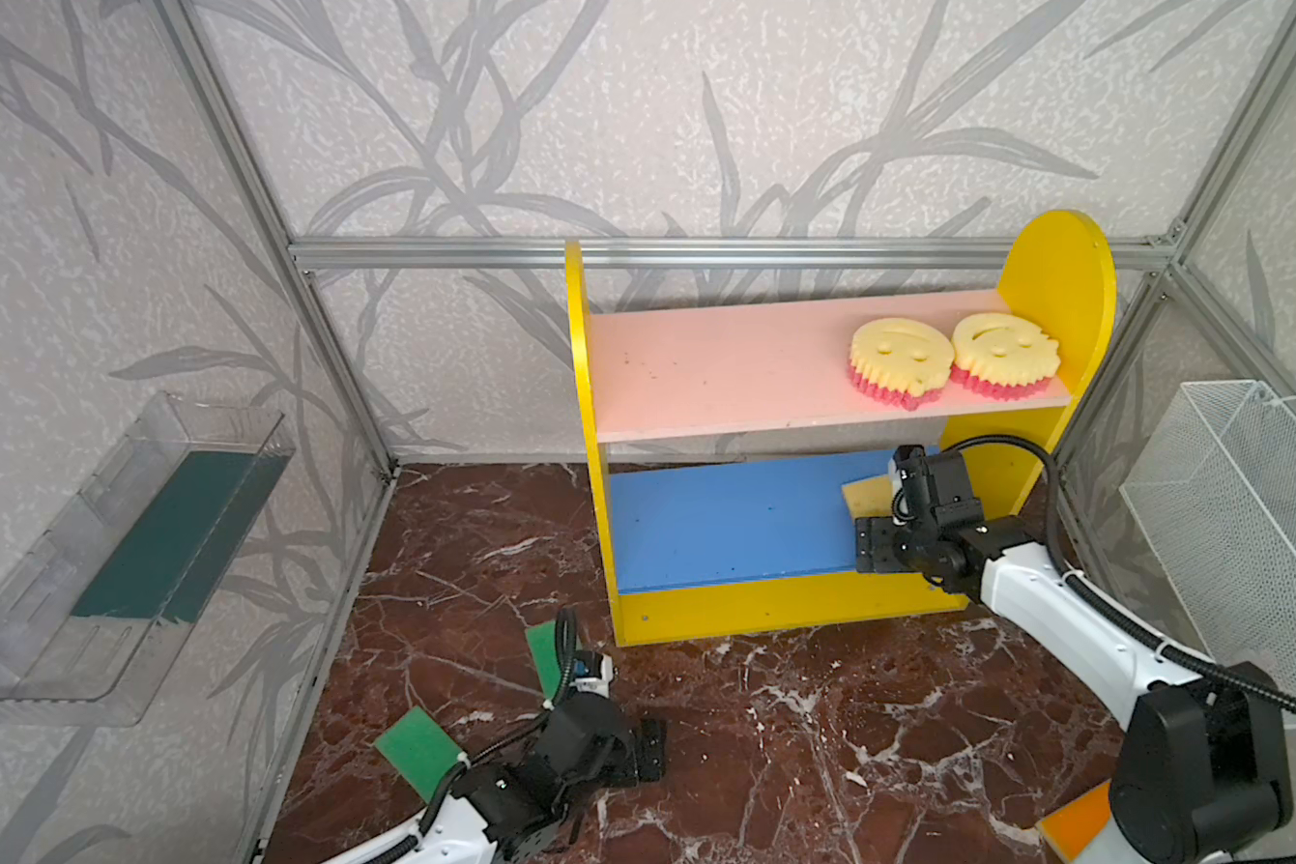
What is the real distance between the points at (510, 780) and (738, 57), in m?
0.81
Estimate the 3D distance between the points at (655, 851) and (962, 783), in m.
0.39
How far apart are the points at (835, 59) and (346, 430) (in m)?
0.90
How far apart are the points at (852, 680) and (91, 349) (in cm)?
92.8
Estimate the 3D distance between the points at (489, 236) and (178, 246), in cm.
35.4
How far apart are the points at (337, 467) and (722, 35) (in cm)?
83.5
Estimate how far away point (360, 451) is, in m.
1.21
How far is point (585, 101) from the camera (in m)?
0.84
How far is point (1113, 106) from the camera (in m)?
0.85
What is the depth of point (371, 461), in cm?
123.3
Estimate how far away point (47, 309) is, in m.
0.63
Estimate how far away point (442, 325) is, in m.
1.07
